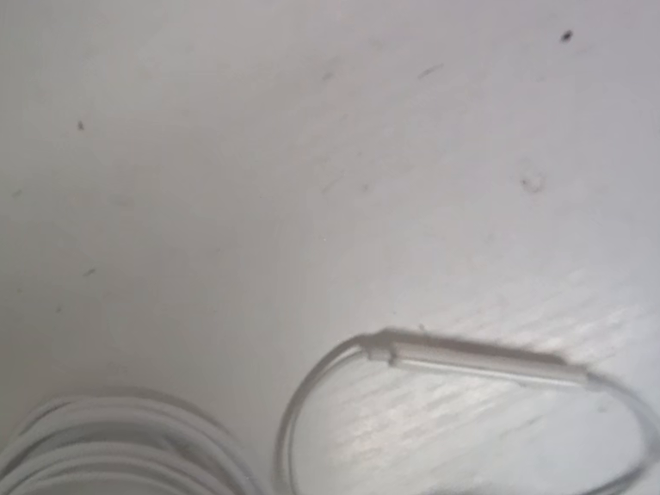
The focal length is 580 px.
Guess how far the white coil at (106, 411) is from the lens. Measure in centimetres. It's about 10.2 centimetres away.
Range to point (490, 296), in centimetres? It's about 11.3 centimetres away.
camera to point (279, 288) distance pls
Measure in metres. Somewhere near 0.106 metres.
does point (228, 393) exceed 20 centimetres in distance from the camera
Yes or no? no
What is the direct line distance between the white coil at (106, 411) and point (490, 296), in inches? Roughly 2.9 inches.
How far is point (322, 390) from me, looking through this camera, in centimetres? Close to 11.0 centimetres.
